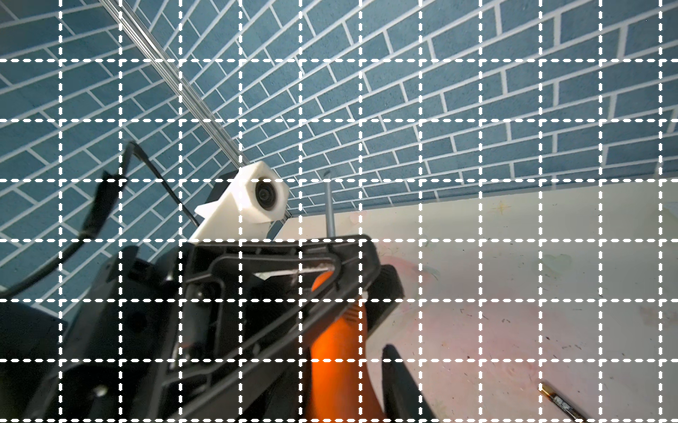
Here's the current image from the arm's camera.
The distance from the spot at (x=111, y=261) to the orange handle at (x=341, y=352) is 3.8 inches.
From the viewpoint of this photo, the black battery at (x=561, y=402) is 9.7 inches away.
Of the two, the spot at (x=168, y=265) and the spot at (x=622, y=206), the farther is the spot at (x=622, y=206).
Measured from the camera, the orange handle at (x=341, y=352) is 3.0 inches away.
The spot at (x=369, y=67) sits 17.6 inches from the camera.
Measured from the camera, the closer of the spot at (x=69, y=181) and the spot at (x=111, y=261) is the spot at (x=111, y=261).
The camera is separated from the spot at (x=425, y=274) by 17.3 inches.
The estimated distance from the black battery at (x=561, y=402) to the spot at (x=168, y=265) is 14.5 inches.
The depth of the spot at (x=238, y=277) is 4.2 inches.
